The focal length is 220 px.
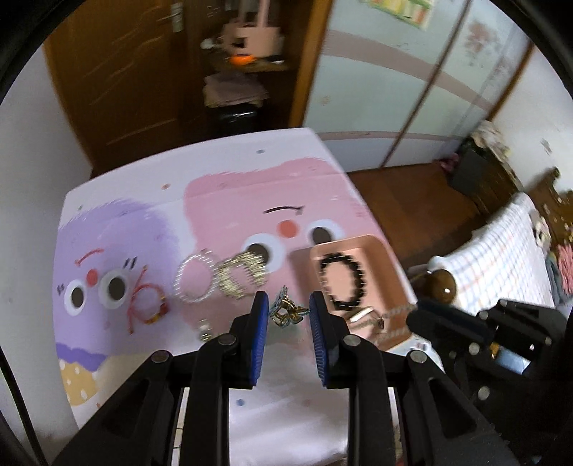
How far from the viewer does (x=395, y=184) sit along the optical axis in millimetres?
1458

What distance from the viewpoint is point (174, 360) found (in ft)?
0.230

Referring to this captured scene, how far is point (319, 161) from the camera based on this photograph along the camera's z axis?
463mm

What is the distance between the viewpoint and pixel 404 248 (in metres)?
1.208

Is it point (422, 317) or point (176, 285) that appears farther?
point (176, 285)

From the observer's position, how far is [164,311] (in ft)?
0.914

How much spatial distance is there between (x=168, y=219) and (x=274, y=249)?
19.3 cm

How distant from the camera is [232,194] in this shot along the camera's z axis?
389 mm

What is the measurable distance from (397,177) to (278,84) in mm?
1156

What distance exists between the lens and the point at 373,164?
1.403 meters

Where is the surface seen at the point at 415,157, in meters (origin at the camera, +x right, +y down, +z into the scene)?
(1.078, -0.712, 1.493)

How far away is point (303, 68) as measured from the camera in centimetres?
60.9

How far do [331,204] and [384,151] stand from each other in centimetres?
120.0

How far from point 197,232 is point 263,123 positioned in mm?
980

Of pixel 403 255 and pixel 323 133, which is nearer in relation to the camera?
pixel 323 133

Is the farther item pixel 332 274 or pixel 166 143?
pixel 166 143

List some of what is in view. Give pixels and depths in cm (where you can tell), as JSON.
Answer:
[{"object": "cartoon mat", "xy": [222, 201], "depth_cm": 37.9}, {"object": "pearl bracelet", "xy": [195, 280]}, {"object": "checked cover", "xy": [501, 251]}, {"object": "pink tray", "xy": [385, 267], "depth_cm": 33.4}]

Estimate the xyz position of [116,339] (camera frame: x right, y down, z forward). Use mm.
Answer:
(-259, 148, 242)
